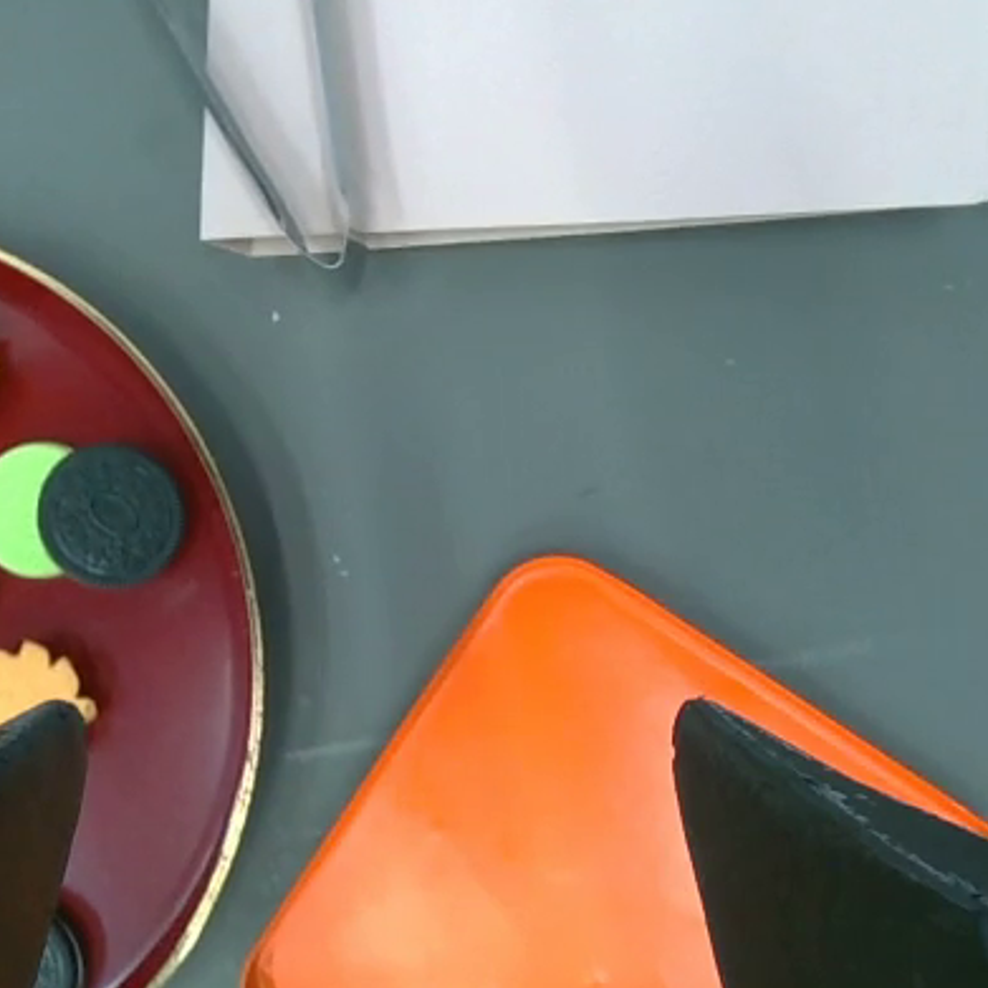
Moving sideways at a steady speed, the black cookie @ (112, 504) would exit the picture slowest by heading which way, left or right? Answer: right
If the black cookie were shoved to the right across the picture, would it head toward the middle or the edge? Answer: the middle
